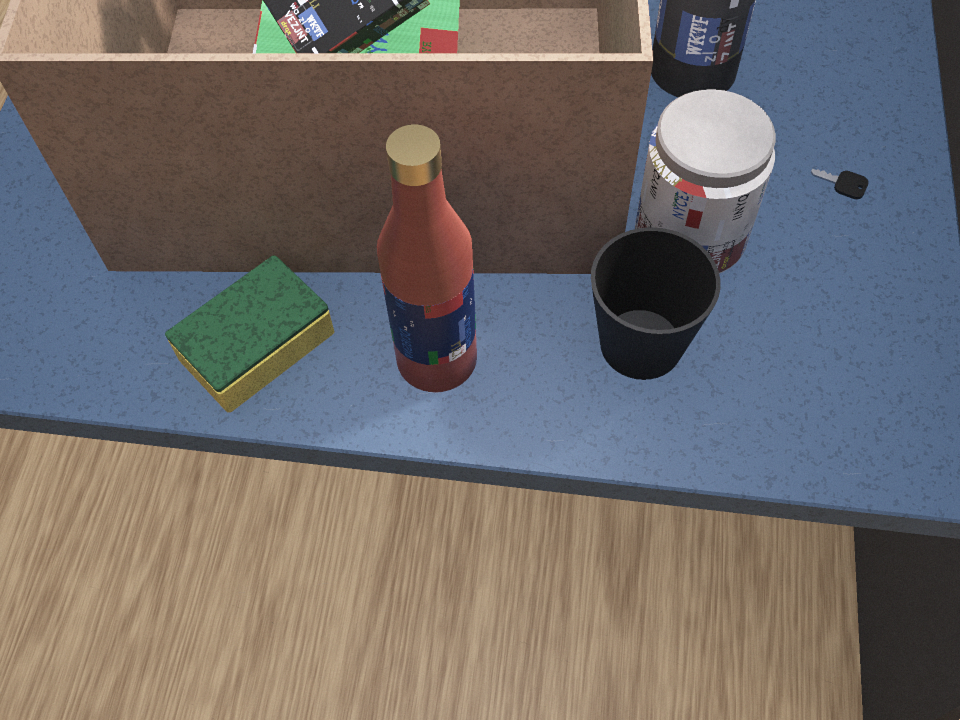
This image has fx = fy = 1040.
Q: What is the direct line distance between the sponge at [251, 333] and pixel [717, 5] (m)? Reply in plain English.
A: Around 0.437 meters.
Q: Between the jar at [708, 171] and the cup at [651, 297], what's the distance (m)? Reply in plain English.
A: 0.111 meters
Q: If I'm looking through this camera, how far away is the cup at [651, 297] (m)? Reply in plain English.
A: The cup at [651, 297] sits about 0.773 meters away.
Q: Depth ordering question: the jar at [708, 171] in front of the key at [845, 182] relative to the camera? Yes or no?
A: Yes.
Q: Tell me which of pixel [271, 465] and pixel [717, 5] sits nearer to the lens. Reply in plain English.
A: Pixel [717, 5] is nearer.
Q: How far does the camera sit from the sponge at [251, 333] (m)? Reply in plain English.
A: That's 0.742 meters.
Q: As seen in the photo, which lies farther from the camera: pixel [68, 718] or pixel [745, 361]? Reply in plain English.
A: Pixel [68, 718], by depth.
